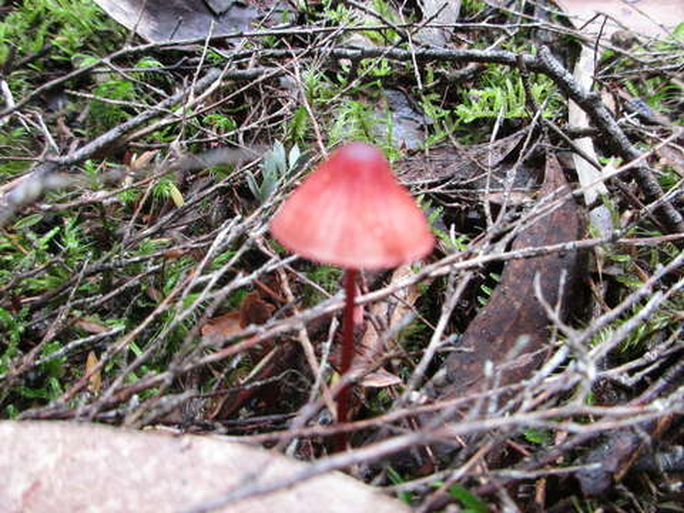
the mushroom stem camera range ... 12.0 centimetres.
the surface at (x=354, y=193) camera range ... 11.1 centimetres.
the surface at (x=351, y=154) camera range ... 11.2 centimetres.
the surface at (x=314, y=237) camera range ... 10.9 centimetres.
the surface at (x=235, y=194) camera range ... 16.1 centimetres.
